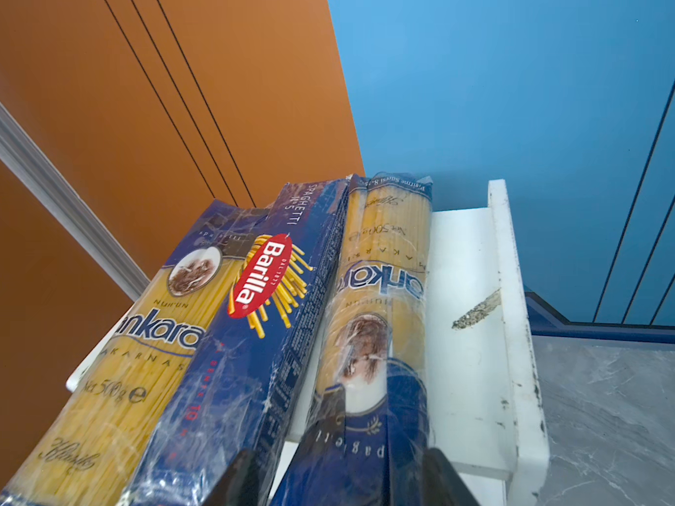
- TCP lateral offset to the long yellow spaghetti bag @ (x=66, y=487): 14 cm to the left
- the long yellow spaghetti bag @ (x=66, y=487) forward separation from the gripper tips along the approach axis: 4 cm
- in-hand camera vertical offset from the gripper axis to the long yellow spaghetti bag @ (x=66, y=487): 8 cm down
